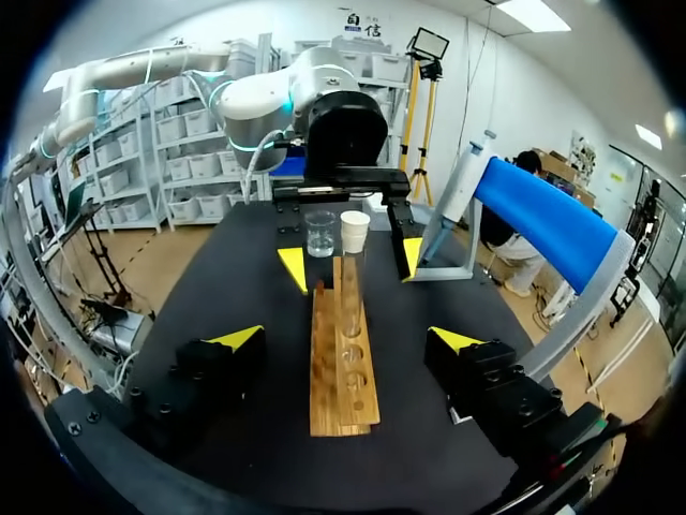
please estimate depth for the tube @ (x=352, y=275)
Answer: 17.6 cm
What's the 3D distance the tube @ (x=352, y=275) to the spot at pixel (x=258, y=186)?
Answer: 190.2 cm
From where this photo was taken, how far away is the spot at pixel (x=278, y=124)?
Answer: 29.4 cm
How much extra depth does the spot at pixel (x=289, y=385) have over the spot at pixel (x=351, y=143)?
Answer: 7.1 cm
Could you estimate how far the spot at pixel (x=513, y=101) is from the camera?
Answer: 180.5 cm
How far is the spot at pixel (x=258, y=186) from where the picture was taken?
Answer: 181.3 cm
